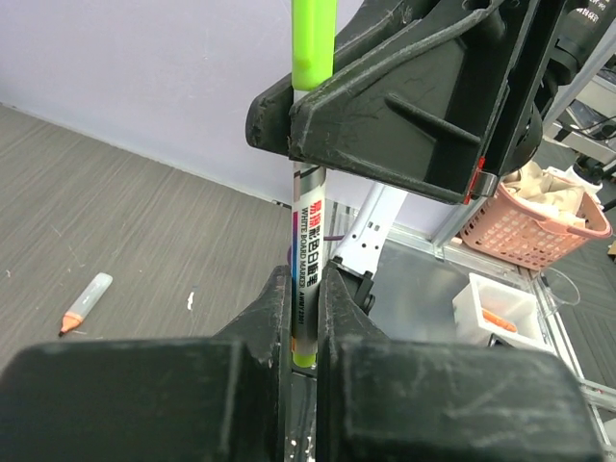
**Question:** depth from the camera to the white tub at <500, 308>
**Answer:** It's about 0.743 m away.

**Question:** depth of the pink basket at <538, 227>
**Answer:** It's about 0.805 m away.

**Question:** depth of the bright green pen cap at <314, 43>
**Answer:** It's about 0.092 m away.

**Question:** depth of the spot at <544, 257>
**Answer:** It's about 0.871 m away.

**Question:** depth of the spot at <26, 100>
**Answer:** It's about 0.766 m away.

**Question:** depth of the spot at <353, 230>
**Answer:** It's about 0.520 m away.

